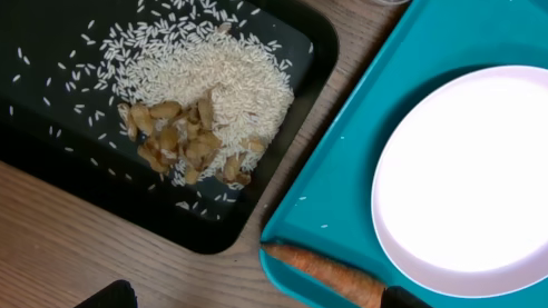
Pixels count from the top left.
(1) I'd like to know the distance between point (231, 18) and point (418, 79). Report lengths in inches. No need to be exact. Tell me briefly.
Solution: 6in or so.
(2) How far is point (330, 16) located from point (150, 49) (inches)? No need to be exact. Answer in a sentence.
Solution: That's roughly 5in.
(3) Looking at this photo, what's the depth of point (231, 18) (inches)? No need to be exact. Answer in a sentence.
Solution: Point (231, 18) sits about 10in away.
(4) Estimate how far point (198, 152) lies from point (187, 214) in the physical scene. Report lengths in inches. No need to be exact. Tell me briefly.
Solution: Best guess: 2in.
